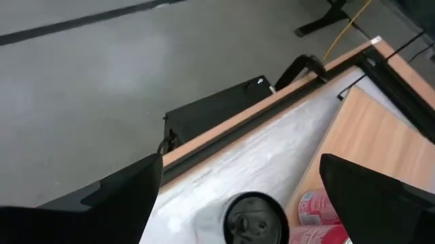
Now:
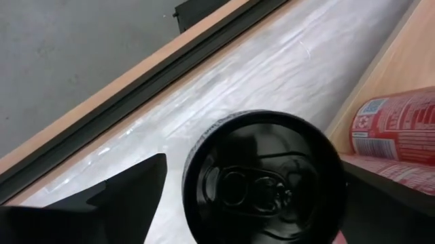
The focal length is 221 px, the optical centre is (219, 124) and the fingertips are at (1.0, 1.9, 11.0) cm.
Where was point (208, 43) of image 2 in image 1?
[203, 152]
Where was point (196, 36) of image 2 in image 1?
[197, 146]
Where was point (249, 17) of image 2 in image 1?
[231, 137]
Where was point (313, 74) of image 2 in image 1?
[273, 174]
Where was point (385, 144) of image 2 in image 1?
[315, 218]
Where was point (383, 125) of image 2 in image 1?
[313, 206]
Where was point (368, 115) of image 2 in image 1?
[305, 201]
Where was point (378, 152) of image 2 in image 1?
[312, 222]
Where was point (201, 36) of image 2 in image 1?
[199, 148]
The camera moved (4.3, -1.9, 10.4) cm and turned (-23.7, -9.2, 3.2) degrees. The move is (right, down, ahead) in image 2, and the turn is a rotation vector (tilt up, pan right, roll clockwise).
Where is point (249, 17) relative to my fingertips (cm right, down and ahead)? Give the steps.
Match in image 1: (231, 137)
Lens distortion: small
Without the rotation = (231, 137) rotated by (23.7, 9.2, -3.2) degrees = (268, 39)
Disparity in y = 39 - 17 = 22 px
Pixels from centre = 39 - 124 = -85 px
Depth = (focal length × move down - pixels from centre × move ahead) / disparity = (221 × (-1.9) - (-85) × 10.4) / 22 = (-419.9 - (-884)) / 22 = 464.1 / 22 = 21.1 cm
Right of the camera = (x - centre x) × depth / focal length = (249 - 219) × 21.1 / 221 = 2.9 cm
Down from the camera = (y - centre y) × depth / focal length = (17 - 124) × 21.1 / 221 = -10.2 cm
Offset = (right, down, depth) - fingertips = (2.9, -10.2, 21.1) - (1.0, 1.9, 11.0) = (1.9, -12.1, 10.1) cm
Between the fingers? no
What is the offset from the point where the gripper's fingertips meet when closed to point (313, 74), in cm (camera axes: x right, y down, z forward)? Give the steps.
Match in image 1: (273, 174)
Lens distortion: small
Without the rotation = (273, 174) rotated by (23.7, 9.2, -3.2) degrees = (313, 77)
Disparity in y = 77 - 74 = 3 px, too small to triangulate
Estimated depth ≈ 23.3 cm
Right of the camera = (x - centre x) × depth / focal length = (313 - 219) × 23.3 / 221 = 9.9 cm
Down from the camera = (y - centre y) × depth / focal length = (74 - 124) × 23.3 / 221 = -5.3 cm
Offset = (right, down, depth) - fingertips = (9.9, -5.3, 23.3) - (1.0, 1.9, 11.0) = (8.9, -7.2, 12.3) cm
Between the fingers? no
